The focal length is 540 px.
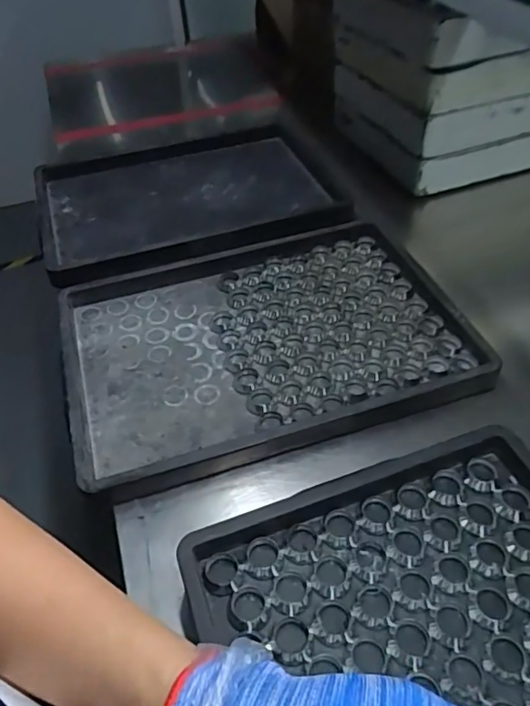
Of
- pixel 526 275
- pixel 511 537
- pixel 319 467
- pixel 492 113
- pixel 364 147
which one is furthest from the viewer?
pixel 526 275

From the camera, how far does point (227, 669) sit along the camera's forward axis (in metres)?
0.20

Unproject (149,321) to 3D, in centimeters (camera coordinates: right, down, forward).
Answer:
(-17.9, -4.9, 84.7)

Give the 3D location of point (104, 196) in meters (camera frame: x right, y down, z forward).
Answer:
(-0.339, -0.329, 1.149)

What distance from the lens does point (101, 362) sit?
0.79 m

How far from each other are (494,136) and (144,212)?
718 mm

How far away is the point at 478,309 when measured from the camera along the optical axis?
43.57 inches

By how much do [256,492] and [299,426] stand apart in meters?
0.09

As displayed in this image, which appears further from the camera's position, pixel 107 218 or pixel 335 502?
pixel 107 218

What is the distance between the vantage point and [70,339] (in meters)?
0.79

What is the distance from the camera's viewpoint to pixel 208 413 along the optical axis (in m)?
0.72

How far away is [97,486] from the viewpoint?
0.61 m

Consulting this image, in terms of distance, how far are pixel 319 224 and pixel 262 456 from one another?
47.1 centimetres

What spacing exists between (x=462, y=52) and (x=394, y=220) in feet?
1.01

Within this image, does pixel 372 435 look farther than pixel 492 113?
No

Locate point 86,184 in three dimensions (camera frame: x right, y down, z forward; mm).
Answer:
(-387, -365, 1178)

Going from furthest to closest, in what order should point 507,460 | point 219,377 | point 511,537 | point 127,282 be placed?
point 127,282 > point 219,377 > point 507,460 > point 511,537

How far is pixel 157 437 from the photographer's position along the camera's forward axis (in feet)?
2.26

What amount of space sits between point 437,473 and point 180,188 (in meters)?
0.81

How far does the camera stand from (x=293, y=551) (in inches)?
21.25

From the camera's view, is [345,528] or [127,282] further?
[127,282]

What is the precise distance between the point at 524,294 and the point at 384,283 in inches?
24.50

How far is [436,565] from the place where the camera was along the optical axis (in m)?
0.53
